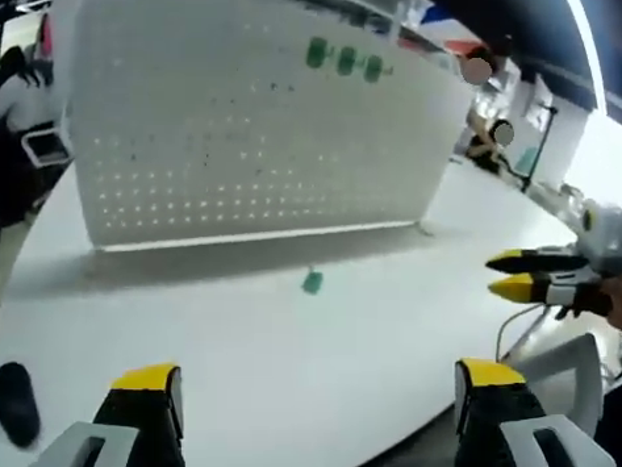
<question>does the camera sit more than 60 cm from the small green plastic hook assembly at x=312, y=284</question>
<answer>Nope.</answer>
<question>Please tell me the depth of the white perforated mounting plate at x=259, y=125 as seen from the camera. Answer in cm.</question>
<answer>36.4 cm.</answer>
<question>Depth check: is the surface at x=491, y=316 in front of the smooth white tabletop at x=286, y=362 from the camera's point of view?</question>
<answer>Nope.</answer>
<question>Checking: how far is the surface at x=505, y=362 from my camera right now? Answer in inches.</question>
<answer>Around 13.5 in.</answer>
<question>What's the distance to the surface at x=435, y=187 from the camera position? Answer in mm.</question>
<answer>It's about 632 mm away.</answer>
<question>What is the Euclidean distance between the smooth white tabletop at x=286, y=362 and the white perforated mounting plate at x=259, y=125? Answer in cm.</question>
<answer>It comes to 30.8 cm.</answer>
